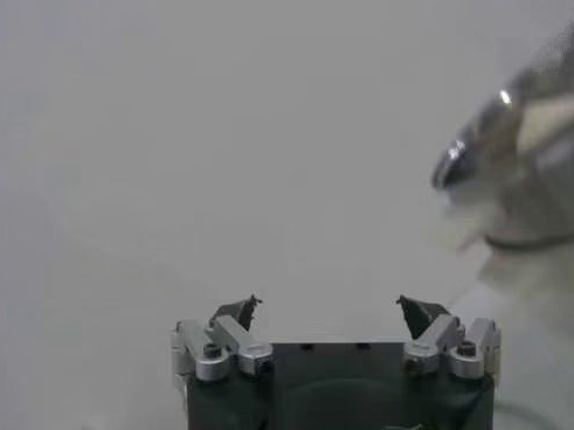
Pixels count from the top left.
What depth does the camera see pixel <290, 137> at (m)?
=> about 0.56 metres
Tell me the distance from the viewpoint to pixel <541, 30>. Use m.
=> about 0.53 metres
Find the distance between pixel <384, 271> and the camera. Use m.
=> about 0.59 metres
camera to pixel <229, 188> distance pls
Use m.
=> about 0.57 metres
